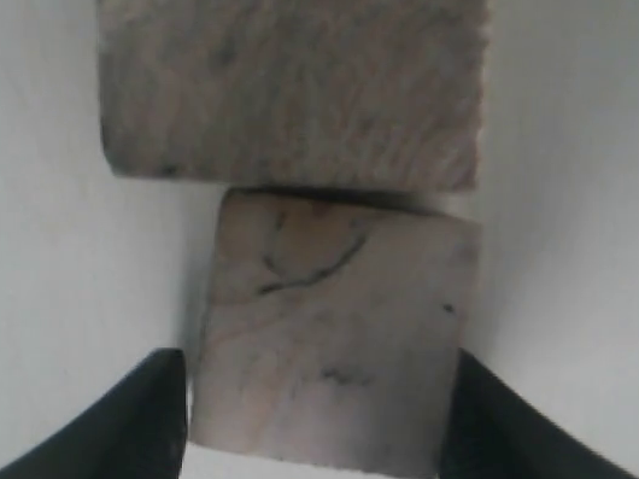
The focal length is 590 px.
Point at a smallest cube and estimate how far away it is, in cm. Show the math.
Position in the image: (334, 322)
Opposite edges: (313, 464), (354, 204)
Span in pixels = √((354 − 313)² + (464 − 204)²) = 263 px
Real span ≈ 3.8 cm
Depth = focal length × real span / span in pixels = 590 × 3.8 / 263 = 8.5 cm
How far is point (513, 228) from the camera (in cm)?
12.2
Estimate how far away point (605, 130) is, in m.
0.118
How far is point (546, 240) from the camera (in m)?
0.121
